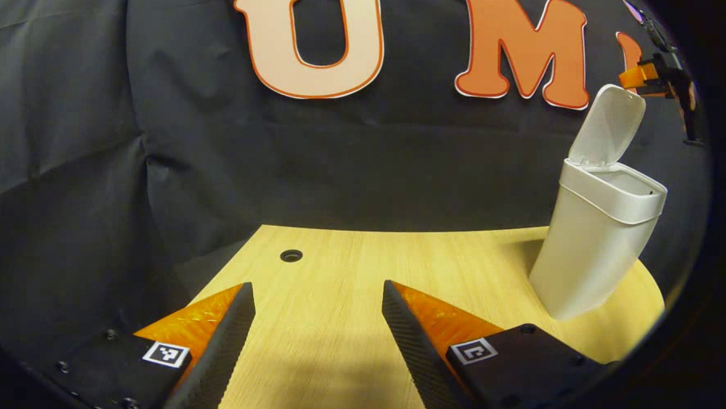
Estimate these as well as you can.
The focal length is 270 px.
From the camera, how far is the light wooden table at (347, 366)? Round it.
=> 12in
How far from the light wooden table at (347, 366) is the spot at pixel (345, 253)? Round it.
=> 12in
Checking: how far is the spot at pixel (481, 218) from the spot at pixel (366, 325)? Round it.
=> 15in
Say the depth of the spot at pixel (508, 307). Round it.
=> 15in
If you measured straight from the spot at pixel (508, 307) to the spot at pixel (109, 168) with a ruler, what would you get? Round it.
=> 31in
how far away is the spot at pixel (109, 168) from the camera in this shot
Round it.
=> 12in
